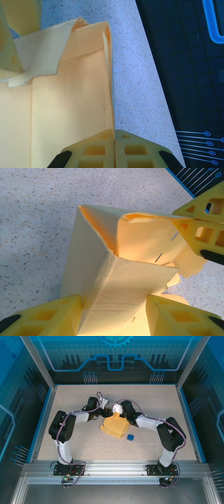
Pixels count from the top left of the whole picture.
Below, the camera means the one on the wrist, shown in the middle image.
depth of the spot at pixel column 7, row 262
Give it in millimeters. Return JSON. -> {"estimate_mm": 139}
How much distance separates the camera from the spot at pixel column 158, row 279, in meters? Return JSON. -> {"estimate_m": 0.083}
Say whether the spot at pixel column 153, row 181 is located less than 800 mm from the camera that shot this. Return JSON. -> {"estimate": true}
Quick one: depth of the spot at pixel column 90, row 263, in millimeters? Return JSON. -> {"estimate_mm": 76}
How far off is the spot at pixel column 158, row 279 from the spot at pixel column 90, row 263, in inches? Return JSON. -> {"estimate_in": 1.7}
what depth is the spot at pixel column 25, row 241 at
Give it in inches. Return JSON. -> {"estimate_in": 6.2}
